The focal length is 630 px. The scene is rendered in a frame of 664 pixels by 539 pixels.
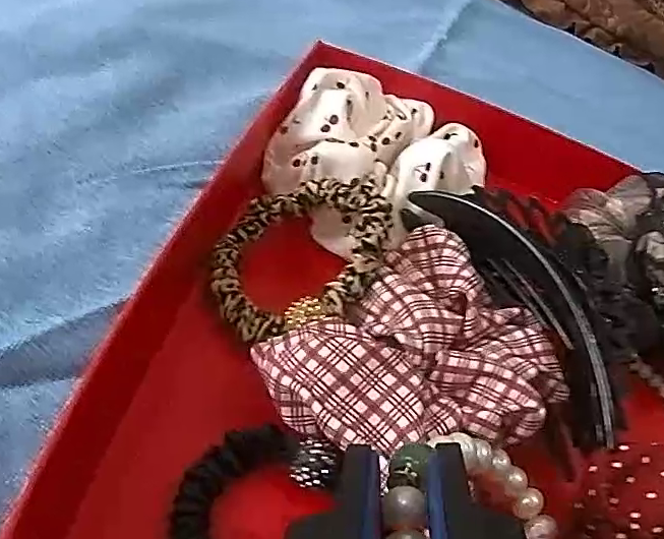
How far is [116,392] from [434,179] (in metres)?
0.127

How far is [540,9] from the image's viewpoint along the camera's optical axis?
18.58 inches

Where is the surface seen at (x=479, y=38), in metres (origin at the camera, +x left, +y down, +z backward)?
(-0.098, -0.161, -0.403)

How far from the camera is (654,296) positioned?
20.3 cm

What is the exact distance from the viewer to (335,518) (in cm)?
9.6

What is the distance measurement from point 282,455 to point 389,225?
0.080m

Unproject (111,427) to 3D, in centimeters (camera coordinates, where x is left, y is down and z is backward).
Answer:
(5.7, 4.0, -15.1)

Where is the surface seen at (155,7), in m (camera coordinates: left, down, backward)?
(0.102, -0.147, -0.321)

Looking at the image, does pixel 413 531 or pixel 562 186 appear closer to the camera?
pixel 413 531

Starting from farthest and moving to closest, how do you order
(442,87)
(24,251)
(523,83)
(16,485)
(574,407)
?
(523,83)
(442,87)
(24,251)
(574,407)
(16,485)

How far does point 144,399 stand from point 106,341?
0.111 ft

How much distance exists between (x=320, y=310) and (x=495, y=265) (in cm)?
6.2

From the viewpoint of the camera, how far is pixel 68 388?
0.165m

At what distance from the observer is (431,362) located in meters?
0.162

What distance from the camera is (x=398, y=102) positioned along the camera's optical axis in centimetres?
25.2

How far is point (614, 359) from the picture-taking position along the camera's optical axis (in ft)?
0.571

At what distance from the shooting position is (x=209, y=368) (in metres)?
0.178

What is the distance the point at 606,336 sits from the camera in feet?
0.590

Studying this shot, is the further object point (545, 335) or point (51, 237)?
point (51, 237)

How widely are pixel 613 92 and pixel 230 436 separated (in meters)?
0.385

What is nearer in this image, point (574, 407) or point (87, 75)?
point (574, 407)

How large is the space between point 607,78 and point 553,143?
209mm

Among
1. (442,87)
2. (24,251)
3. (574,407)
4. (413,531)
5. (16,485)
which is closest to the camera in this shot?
(413,531)
